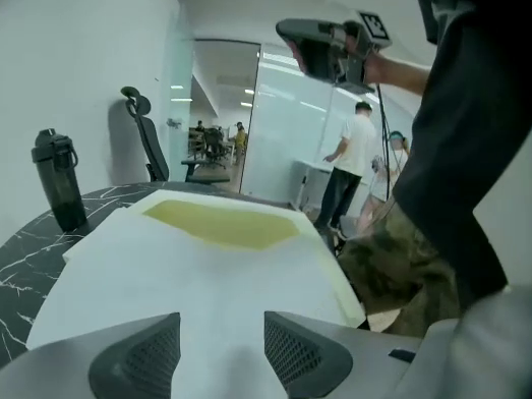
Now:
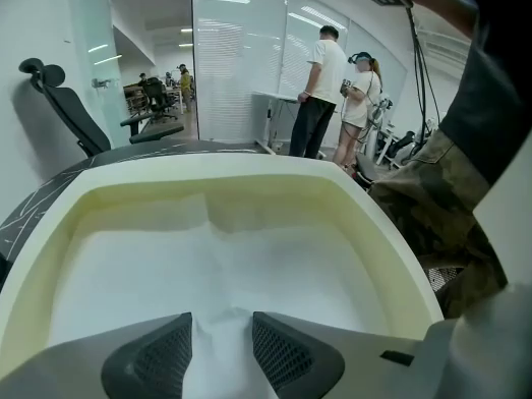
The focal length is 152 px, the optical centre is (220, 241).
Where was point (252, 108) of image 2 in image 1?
[291, 173]
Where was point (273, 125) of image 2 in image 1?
[306, 191]
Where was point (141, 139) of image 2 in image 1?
[195, 180]
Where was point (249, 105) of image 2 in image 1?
[289, 169]
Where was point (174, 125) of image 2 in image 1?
[222, 176]
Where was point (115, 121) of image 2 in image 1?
[175, 158]
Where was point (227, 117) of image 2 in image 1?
[268, 177]
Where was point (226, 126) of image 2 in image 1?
[265, 185]
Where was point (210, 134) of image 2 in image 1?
[250, 189]
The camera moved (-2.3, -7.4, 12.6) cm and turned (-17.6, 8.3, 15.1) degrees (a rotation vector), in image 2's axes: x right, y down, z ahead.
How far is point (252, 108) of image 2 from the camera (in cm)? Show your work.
Same point in image 1: (291, 173)
Lens distortion: too large to triangulate
Depth ~ 172.1 cm
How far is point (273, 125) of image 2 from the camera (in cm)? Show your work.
Same point in image 1: (306, 191)
Lens distortion: too large to triangulate
Depth ~ 173.6 cm
